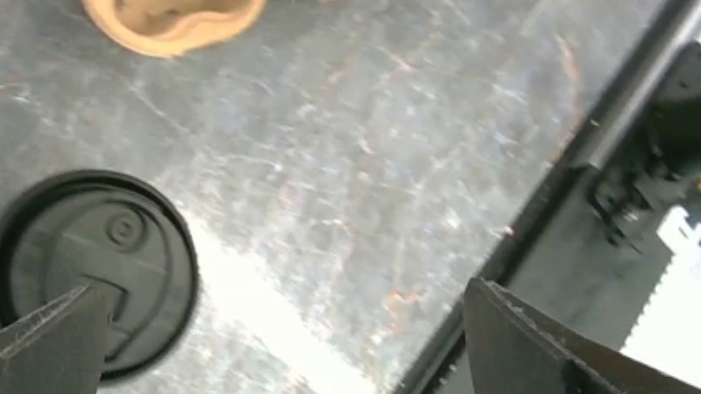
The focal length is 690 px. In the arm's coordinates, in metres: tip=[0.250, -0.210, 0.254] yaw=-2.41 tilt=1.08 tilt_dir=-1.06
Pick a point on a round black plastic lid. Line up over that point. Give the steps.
Round black plastic lid: pixel (84, 227)
Where the gripper would land: (155, 307)
Error right in the image ≈ -0.030 m
Error up in the image ≈ 0.031 m
Image right, in the arm's axes = (cos(yaw), sin(yaw)) = (cos(-2.41), sin(-2.41)) = (-0.744, -0.668)
Image up, in the arm's axes = (-sin(yaw), cos(yaw)) = (0.668, -0.744)
Move = error right × image right + error up × image up = -0.030 × (-0.744, -0.668) + 0.031 × (0.668, -0.744) = (0.043, -0.003) m
Target = tip + move = (0.250, -0.210) + (0.043, -0.003) = (0.293, -0.213) m
Length of the move = √(0.043² + (-0.003)²) = 0.043 m
Lined up before the move (within 0.02 m)? 0.043 ≥ 0.02, so no
